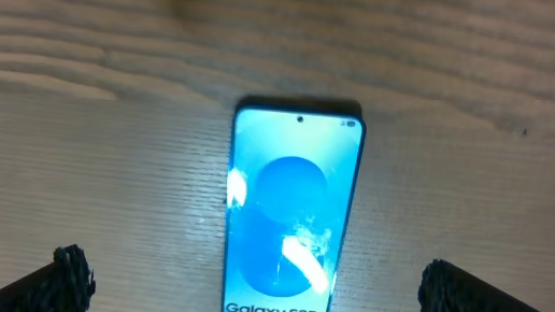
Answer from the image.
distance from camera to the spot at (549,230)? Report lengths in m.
0.240 m from the camera.

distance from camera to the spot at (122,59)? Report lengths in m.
0.192 m from the camera.

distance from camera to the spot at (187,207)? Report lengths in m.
0.225 m from the camera.

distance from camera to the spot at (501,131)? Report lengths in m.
0.216 m from the camera.

